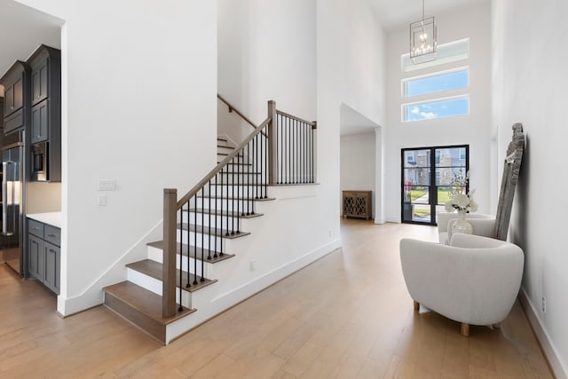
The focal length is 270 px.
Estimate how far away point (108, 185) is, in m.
2.955
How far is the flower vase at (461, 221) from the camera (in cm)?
325.6
